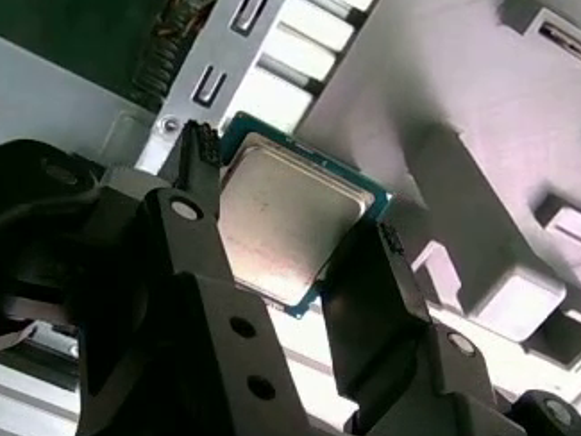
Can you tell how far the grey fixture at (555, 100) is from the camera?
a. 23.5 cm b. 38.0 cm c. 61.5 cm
b.
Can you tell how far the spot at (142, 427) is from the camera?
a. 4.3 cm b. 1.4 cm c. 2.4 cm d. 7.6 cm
d.
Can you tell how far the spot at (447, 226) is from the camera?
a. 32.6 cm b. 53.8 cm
a.
